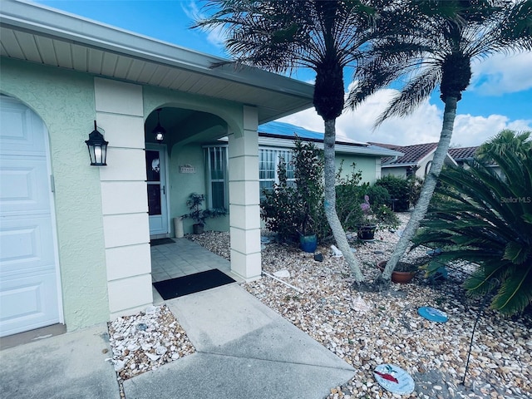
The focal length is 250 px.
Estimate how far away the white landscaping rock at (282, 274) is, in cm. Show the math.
Edge pixels: (273, 273), (290, 273)
Actual span ≈ 29.5 cm
Span in the image = 290 - 273 = 17 px
Distance from the camera = focal length · actual span / span in the image = 250 · 29.5 / 17 = 433.8 cm
